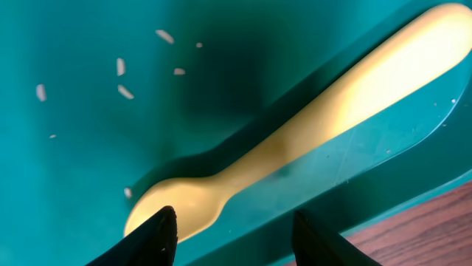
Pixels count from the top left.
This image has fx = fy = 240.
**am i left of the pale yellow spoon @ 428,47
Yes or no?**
yes

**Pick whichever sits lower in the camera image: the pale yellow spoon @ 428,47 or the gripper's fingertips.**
the gripper's fingertips

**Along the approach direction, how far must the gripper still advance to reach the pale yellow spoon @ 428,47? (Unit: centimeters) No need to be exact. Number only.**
1

